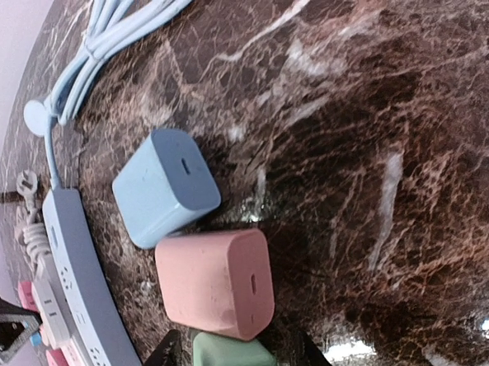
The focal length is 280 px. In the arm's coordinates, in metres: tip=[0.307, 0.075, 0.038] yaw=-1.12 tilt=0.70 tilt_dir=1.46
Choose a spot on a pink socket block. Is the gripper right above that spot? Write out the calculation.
Pink socket block: at (213, 275)
Where the gripper would land: (241, 337)
Gap right in the image ≈ -0.011 m
Gap up in the image ≈ 0.024 m
Image right, in the arm's axes = (cos(yaw), sin(yaw)) = (cos(-1.12), sin(-1.12)) = (0.436, -0.900)
Image up, in the arm's axes = (-sin(yaw), cos(yaw)) = (0.900, 0.436)
Move = gap right × image right + gap up × image up = -0.011 × (0.436, -0.900) + 0.024 × (0.900, 0.436) = (0.017, 0.020) m
New position = tip + move = (0.307, 0.075) + (0.017, 0.020) = (0.324, 0.095) m
Length of the move = √(0.017² + 0.020²) = 0.026 m
Lined up (within 0.02 m)? 0.026 ≥ 0.02, so no
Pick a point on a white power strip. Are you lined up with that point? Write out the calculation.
White power strip: at (105, 338)
Where the gripper would land: (241, 337)
Gap right in the image ≈ -0.127 m
Gap up in the image ≈ -0.061 m
Image right, in the arm's axes = (cos(yaw), sin(yaw)) = (cos(-1.12), sin(-1.12)) = (0.436, -0.900)
Image up, in the arm's axes = (-sin(yaw), cos(yaw)) = (0.900, 0.436)
Move = gap right × image right + gap up × image up = -0.127 × (0.436, -0.900) + (-0.061) × (0.900, 0.436) = (-0.110, 0.088) m
New position = tip + move = (0.307, 0.075) + (-0.110, 0.088) = (0.197, 0.163) m
Length of the move = √((-0.110)² + 0.088²) = 0.141 m
Lined up (within 0.02 m)? 0.141 ≥ 0.02, so no
